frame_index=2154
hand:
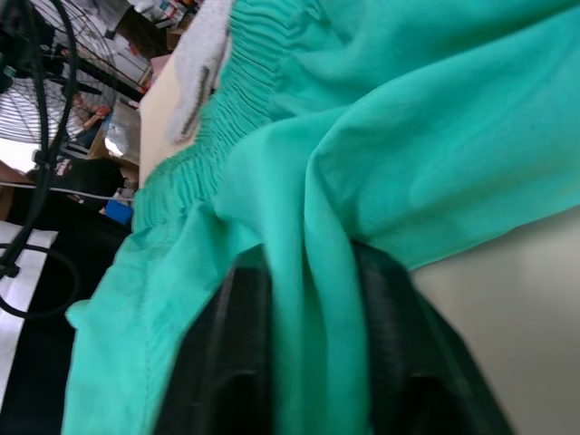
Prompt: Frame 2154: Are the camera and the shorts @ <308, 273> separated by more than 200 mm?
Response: nope

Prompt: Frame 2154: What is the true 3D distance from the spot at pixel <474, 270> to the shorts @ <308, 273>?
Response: 43 mm

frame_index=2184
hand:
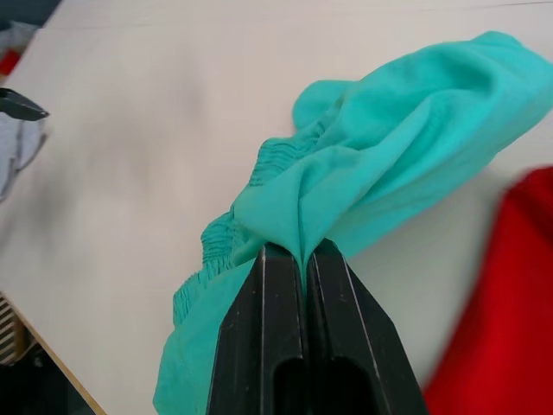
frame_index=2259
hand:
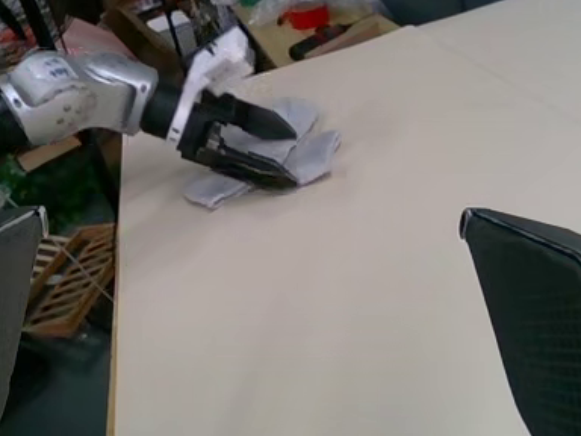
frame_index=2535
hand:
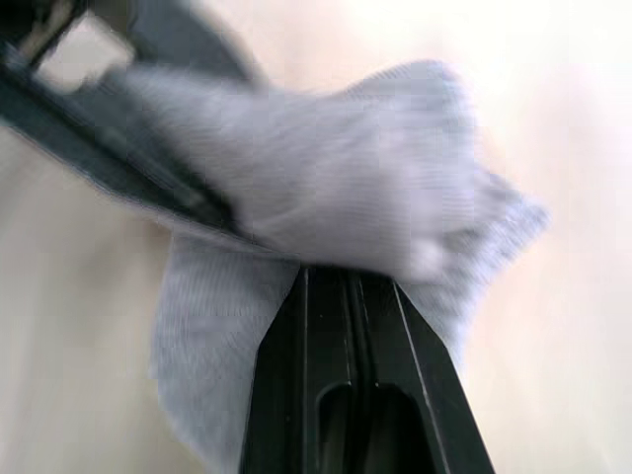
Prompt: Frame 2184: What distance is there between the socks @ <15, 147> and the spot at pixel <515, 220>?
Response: 638 mm

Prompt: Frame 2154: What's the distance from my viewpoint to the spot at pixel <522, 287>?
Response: 77 mm

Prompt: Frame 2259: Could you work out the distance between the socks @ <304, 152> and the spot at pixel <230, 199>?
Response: 76 mm

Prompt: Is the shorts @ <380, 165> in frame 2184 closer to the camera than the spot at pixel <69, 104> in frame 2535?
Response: nope

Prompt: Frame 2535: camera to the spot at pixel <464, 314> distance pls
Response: 82 mm

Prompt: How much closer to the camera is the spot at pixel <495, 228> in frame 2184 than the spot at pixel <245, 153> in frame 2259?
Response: 286 mm

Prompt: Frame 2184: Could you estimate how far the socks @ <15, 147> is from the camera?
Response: 518 mm

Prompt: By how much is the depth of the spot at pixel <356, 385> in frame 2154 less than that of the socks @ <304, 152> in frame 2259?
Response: 442 mm

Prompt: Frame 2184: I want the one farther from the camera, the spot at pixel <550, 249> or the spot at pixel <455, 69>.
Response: the spot at pixel <550, 249>

